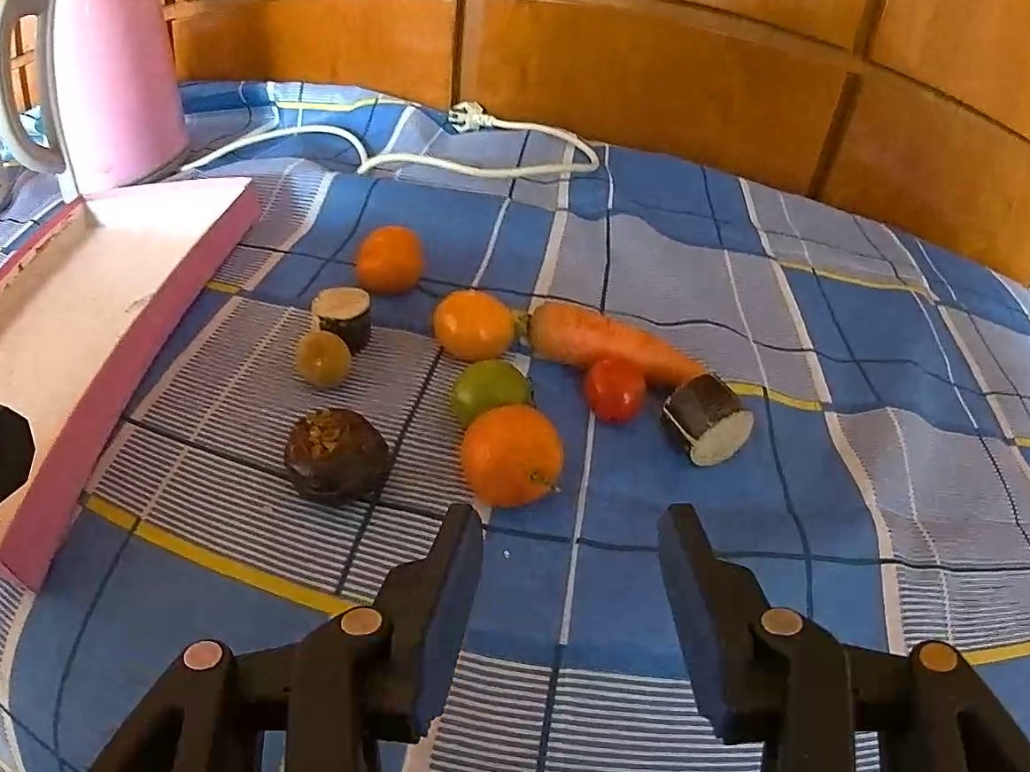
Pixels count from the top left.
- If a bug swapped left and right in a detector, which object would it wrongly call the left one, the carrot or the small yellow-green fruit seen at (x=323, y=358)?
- The carrot
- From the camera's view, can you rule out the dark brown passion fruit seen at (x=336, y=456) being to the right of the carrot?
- Yes
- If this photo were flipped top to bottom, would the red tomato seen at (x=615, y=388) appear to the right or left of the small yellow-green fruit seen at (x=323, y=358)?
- Right
